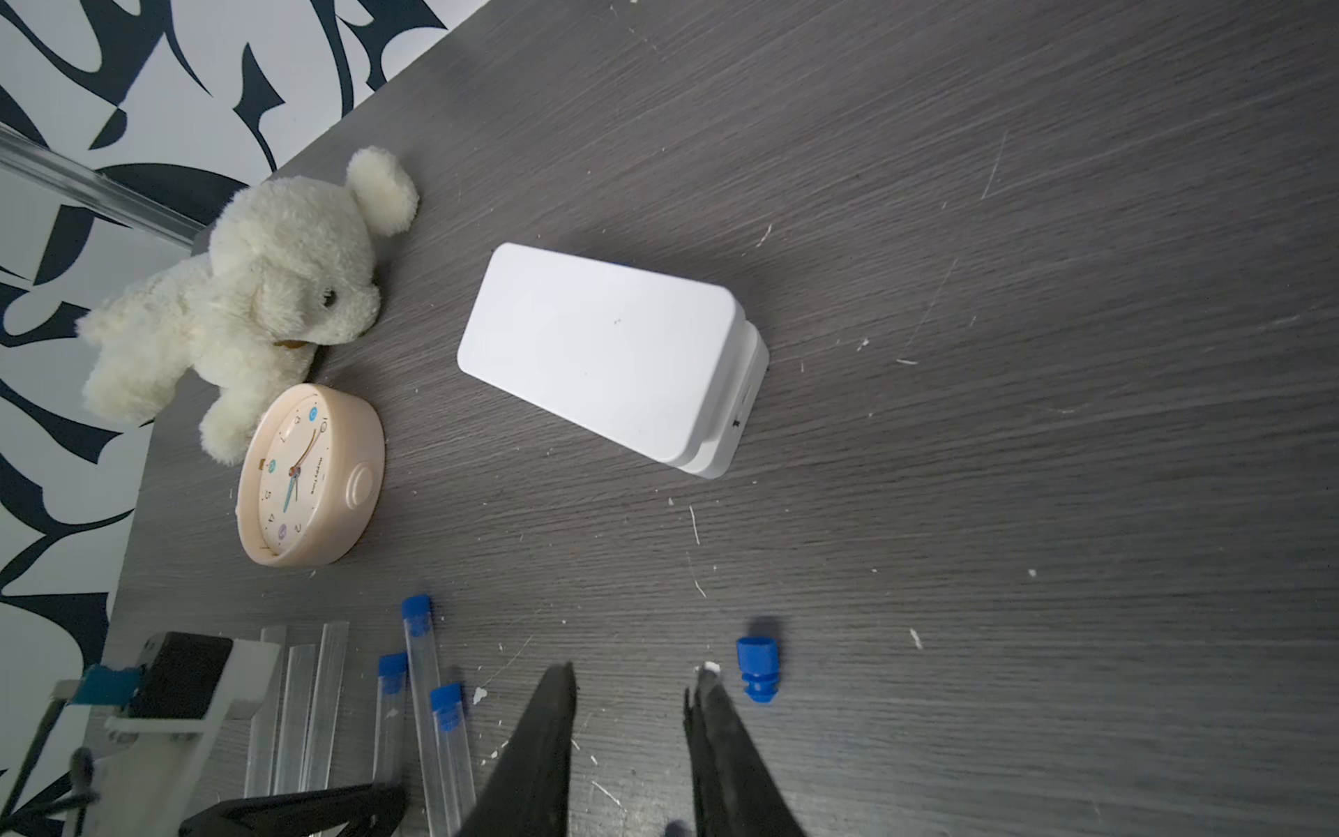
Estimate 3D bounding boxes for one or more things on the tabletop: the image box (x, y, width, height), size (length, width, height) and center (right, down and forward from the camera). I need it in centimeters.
white rectangular box: [457, 243, 311, 235]; [13.8, 6.6, 5.8]; [-2.6, -2.7, 22.7] cm

